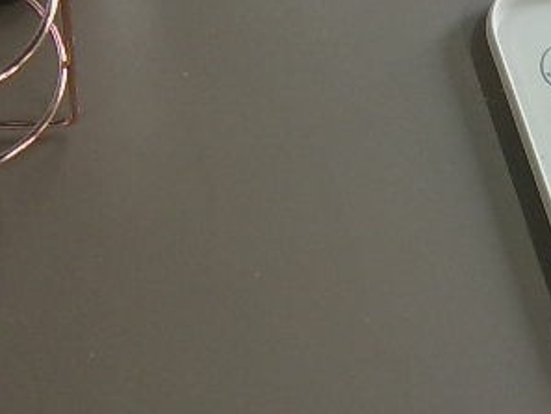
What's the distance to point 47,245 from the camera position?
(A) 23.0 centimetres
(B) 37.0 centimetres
B

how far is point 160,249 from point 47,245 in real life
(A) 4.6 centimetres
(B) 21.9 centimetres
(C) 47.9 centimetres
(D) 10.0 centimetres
A

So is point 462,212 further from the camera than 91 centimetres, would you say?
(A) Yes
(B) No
B

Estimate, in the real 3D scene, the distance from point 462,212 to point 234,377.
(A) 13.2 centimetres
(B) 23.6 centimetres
A

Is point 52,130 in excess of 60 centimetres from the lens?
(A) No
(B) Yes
A

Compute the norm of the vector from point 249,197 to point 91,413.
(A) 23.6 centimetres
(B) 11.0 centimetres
B

